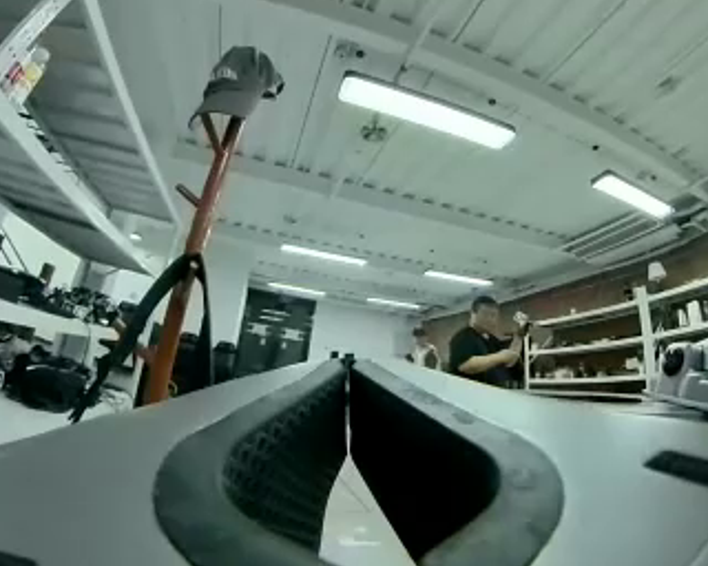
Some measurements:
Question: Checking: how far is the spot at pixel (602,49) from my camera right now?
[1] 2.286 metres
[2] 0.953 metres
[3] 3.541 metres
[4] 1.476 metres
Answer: 4

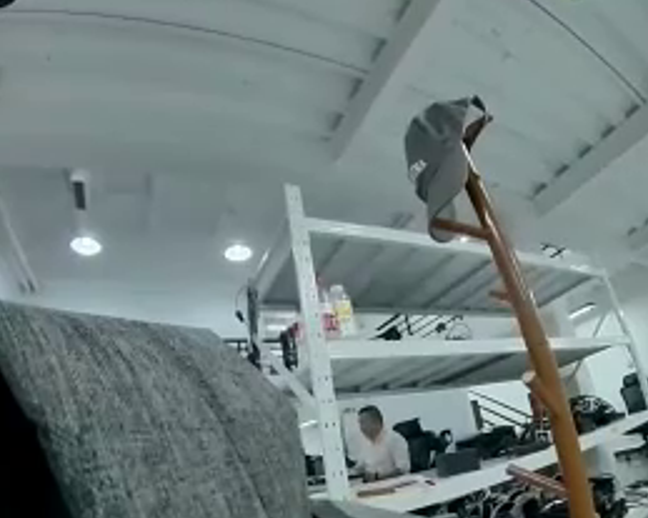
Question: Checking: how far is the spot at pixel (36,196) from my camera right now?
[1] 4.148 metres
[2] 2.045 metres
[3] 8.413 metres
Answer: 1

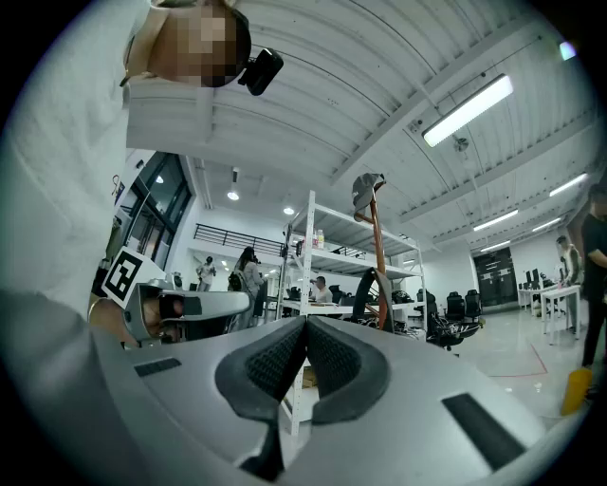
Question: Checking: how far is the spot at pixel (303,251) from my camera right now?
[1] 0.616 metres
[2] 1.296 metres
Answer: 2

